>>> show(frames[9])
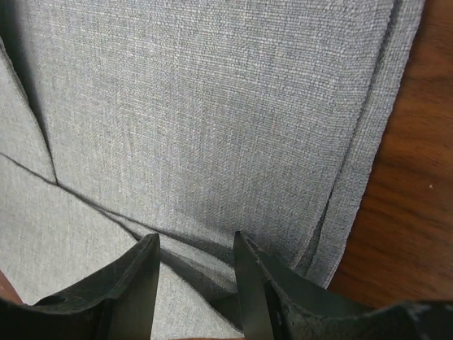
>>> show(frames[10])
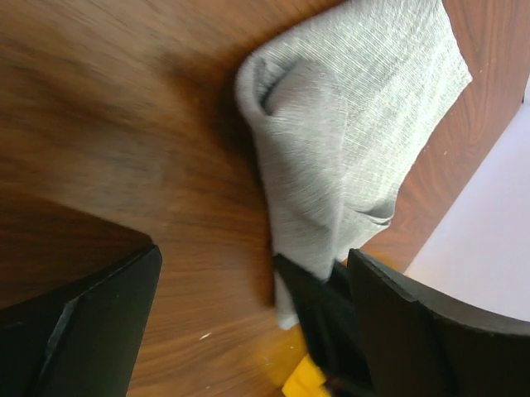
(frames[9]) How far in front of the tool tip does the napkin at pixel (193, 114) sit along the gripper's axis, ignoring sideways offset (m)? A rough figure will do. 0.04 m
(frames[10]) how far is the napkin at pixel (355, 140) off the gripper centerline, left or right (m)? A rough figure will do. right: 0.07 m
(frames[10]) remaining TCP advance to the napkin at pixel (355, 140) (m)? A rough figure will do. 0.10 m
